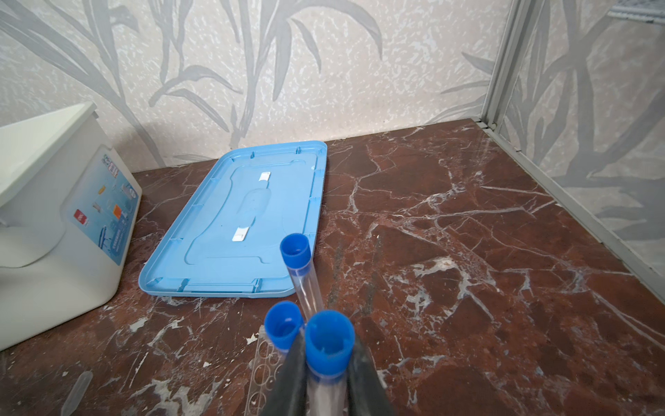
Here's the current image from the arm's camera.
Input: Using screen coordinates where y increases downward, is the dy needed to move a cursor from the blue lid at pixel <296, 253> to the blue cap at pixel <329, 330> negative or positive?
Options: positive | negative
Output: positive
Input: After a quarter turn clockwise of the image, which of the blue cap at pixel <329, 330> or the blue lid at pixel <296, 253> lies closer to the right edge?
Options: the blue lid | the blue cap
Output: the blue lid
